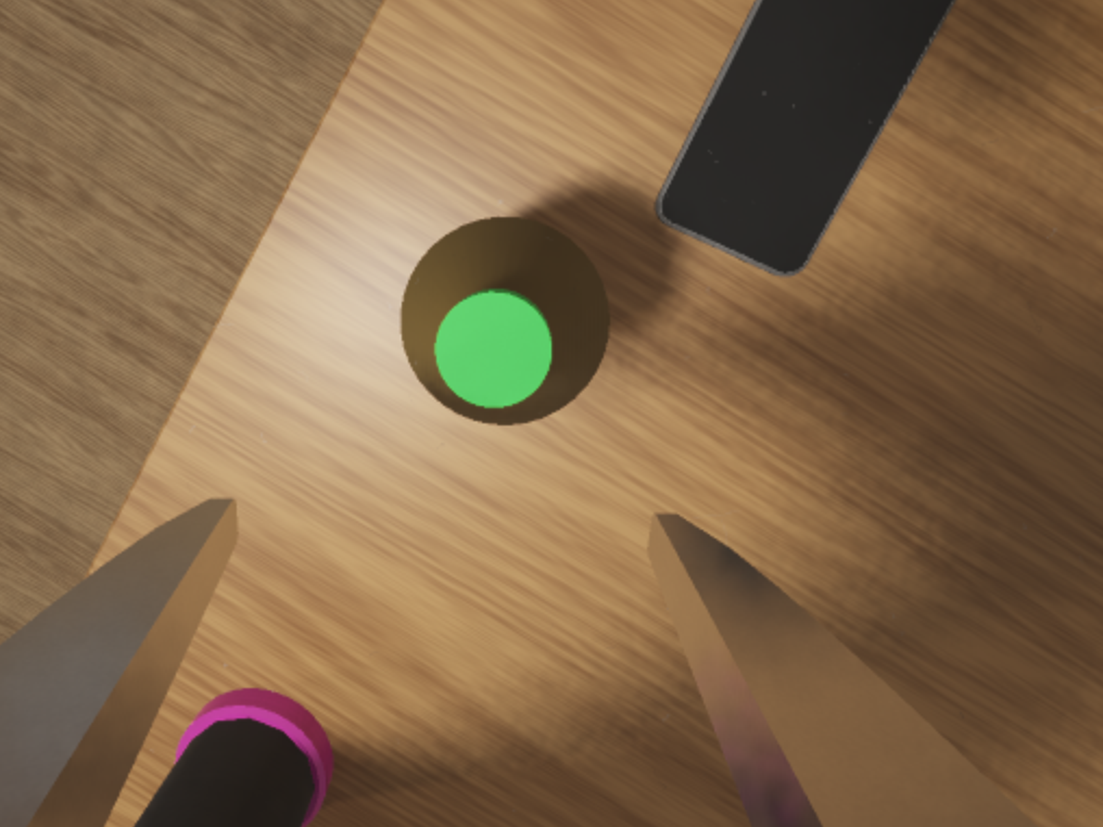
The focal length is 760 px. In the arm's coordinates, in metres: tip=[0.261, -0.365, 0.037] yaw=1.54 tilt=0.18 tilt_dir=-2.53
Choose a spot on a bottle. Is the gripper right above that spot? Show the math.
Bottle: pixel (504, 326)
Spot straight below the gripper: (478, 418)
Gap right in the picture ≈ 0.010 m
Gap up in the picture ≈ 0.038 m
Picture right, in the arm's axes = (cos(yaw), sin(yaw)) = (cos(1.54), sin(1.54)) = (0.031, 1.000)
Picture up, in the arm's axes = (-sin(yaw), cos(yaw)) = (-1.000, 0.031)
Move = gap right · picture right + gap up · picture up = 0.010 · (0.031, 1.000) + 0.038 · (-1.000, 0.031) = (-0.038, 0.011) m
New position = tip + move = (0.261, -0.365) + (-0.038, 0.011) = (0.223, -0.354) m
Length of the move = √((-0.038)² + 0.011²) = 0.040 m
Lined up (within 0.02 m)? 0.040 ≥ 0.02, so no
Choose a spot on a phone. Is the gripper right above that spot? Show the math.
Phone: pixel (815, 72)
Spot straight below the gripper: (478, 418)
Gap right in the picture ≈ 0.134 m
Gap up in the picture ≈ 0.135 m
Picture right, in the arm's axes = (cos(yaw), sin(yaw)) = (cos(1.54), sin(1.54)) = (0.031, 1.000)
Picture up, in the arm's axes = (-sin(yaw), cos(yaw)) = (-1.000, 0.031)
Move = gap right · picture right + gap up · picture up = 0.134 · (0.031, 1.000) + 0.135 · (-1.000, 0.031) = (-0.131, 0.138) m
New position = tip + move = (0.261, -0.365) + (-0.131, 0.138) = (0.130, -0.227) m
Length of the move = √((-0.131)² + 0.138²) = 0.190 m
Lined up (within 0.02 m)? 0.190 ≥ 0.02, so no
